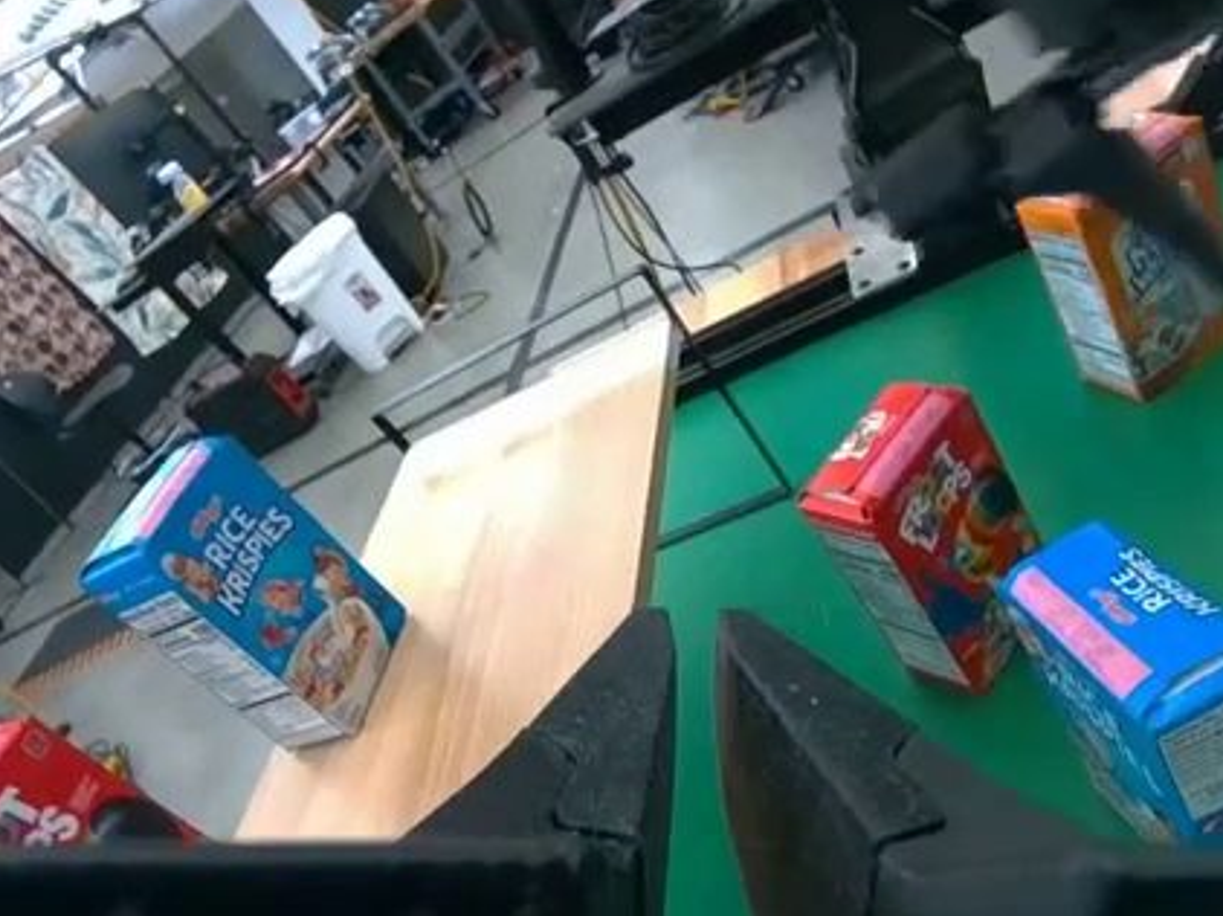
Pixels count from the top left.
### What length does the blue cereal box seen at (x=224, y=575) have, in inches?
5.0 in

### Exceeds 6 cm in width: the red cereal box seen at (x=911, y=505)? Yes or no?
Yes

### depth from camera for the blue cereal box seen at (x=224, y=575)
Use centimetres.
37.1 cm

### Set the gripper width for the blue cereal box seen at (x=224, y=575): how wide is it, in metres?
0.080 m

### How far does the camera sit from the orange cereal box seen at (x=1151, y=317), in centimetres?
46.1 cm

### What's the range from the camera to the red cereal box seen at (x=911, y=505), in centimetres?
36.9 cm

